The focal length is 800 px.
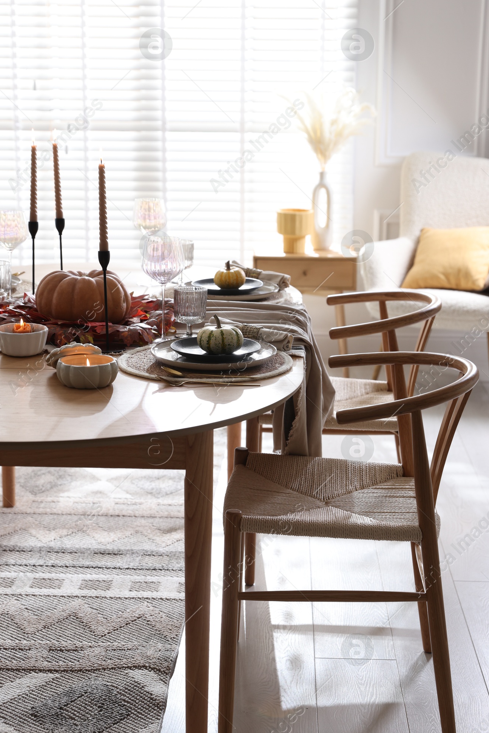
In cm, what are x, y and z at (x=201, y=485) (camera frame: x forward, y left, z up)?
(134, 7, -20)

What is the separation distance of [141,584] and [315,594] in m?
0.70

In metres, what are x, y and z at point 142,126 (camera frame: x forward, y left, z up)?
(4.00, 0.51, 1.20)

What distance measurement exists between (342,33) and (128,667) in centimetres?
320

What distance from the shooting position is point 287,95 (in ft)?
12.8

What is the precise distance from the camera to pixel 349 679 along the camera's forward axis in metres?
1.73

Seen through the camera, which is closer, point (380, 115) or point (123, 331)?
point (123, 331)

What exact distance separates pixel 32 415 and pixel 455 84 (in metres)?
3.24

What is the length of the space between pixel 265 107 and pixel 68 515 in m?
2.38

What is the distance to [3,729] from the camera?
1.55 metres

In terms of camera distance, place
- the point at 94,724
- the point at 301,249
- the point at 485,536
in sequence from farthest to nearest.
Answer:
1. the point at 301,249
2. the point at 485,536
3. the point at 94,724

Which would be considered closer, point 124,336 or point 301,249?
point 124,336

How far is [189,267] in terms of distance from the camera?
8.23 ft

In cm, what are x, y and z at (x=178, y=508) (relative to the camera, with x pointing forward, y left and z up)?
(253, 21, -45)

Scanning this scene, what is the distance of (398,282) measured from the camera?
11.9 feet

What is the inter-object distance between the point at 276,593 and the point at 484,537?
3.53ft

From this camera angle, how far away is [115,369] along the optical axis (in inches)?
57.4

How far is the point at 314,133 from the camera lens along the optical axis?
3.72 meters

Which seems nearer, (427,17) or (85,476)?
(85,476)

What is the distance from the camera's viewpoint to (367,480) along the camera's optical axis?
5.56 feet

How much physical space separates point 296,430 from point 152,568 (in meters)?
0.67

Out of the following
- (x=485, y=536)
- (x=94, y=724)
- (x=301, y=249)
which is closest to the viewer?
(x=94, y=724)

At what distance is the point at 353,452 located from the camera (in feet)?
9.81
